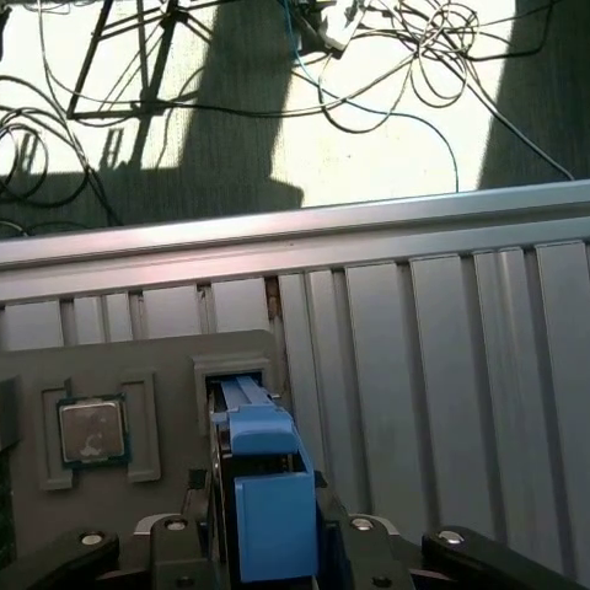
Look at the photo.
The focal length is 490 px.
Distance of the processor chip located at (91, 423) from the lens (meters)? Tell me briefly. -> The processor chip located at (91, 423) sits 0.259 meters from the camera.
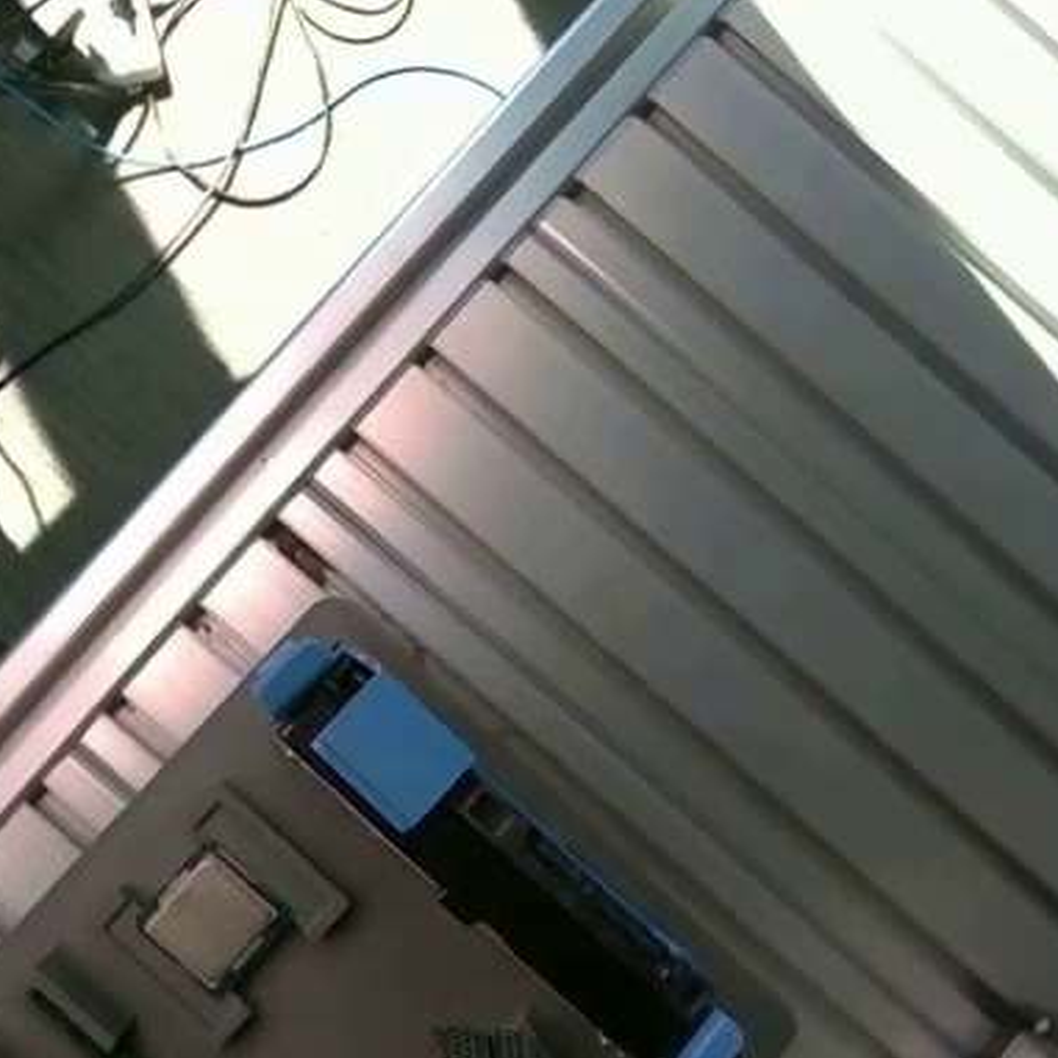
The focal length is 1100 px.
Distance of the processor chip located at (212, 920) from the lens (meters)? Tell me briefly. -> The processor chip located at (212, 920) sits 0.349 meters from the camera.
